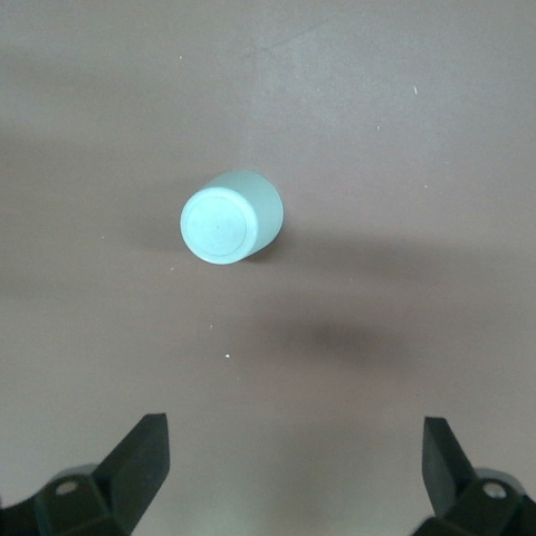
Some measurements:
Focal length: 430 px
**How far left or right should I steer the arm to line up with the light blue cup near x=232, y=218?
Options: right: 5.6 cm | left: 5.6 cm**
left: 5.6 cm

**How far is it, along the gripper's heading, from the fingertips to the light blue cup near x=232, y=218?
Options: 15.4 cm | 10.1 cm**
15.4 cm

